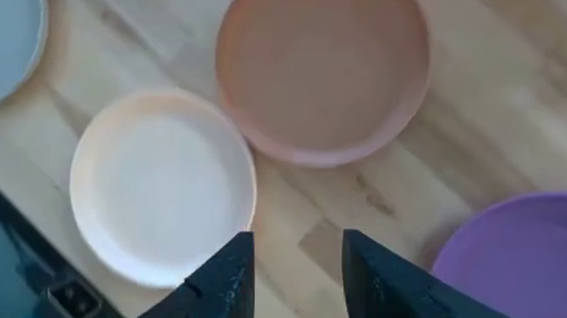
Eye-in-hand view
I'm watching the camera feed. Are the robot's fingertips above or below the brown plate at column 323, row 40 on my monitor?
below
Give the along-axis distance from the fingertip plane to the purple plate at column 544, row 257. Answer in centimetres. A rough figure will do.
approximately 20 cm
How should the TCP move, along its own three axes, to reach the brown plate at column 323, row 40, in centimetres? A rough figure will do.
right 5 cm, up 5 cm and forward 29 cm
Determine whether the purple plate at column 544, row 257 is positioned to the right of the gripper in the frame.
yep
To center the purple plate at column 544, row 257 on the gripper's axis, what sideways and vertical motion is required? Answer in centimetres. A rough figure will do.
right 23 cm and down 13 cm
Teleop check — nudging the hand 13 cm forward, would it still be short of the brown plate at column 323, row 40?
yep
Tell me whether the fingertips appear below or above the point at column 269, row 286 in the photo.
above
